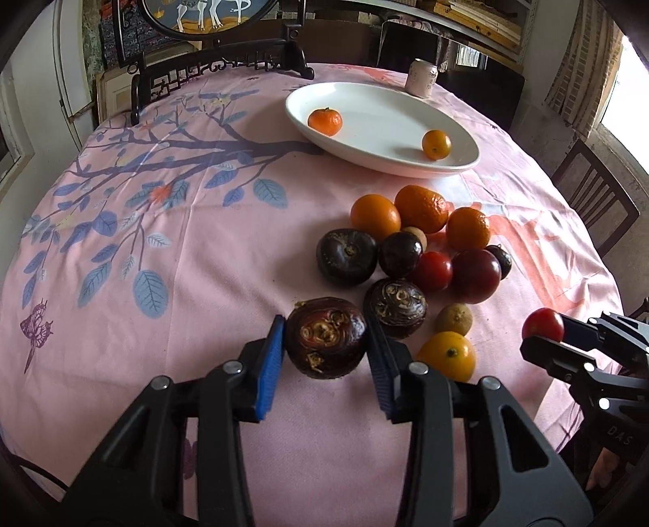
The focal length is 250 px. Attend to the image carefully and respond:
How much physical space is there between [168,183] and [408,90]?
0.53m

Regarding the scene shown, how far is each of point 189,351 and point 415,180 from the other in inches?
10.03

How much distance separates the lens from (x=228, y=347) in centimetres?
13.1

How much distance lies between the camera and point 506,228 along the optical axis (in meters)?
0.22

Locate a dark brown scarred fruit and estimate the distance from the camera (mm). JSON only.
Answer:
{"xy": [325, 337], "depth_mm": 104}

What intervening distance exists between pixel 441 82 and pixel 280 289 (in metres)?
2.78

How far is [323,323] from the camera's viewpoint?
0.354ft

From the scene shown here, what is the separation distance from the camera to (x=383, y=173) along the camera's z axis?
243 millimetres

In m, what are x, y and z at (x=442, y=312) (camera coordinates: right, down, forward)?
(0.075, 0.035, 0.143)

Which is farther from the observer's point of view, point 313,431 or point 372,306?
point 372,306

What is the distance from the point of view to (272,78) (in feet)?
1.38

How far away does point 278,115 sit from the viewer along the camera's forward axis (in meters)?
0.29

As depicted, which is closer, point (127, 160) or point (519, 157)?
point (127, 160)

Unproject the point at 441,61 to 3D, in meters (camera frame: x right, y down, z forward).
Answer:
(1.238, -2.072, 1.806)

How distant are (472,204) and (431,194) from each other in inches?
3.78

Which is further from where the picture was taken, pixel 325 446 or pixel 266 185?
pixel 266 185

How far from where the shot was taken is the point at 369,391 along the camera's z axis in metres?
0.12

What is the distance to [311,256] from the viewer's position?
0.573 feet
